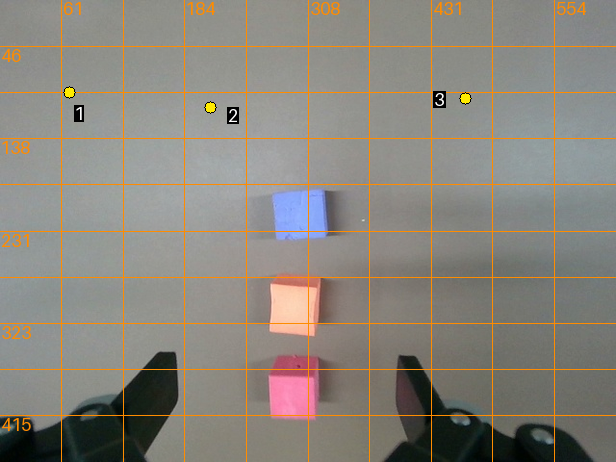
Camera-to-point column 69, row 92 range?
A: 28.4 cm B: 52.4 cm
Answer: B
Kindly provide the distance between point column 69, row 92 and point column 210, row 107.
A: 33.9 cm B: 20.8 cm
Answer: B
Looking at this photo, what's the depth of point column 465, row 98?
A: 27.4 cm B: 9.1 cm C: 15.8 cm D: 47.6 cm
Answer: D
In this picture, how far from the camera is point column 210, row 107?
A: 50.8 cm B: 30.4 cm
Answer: A
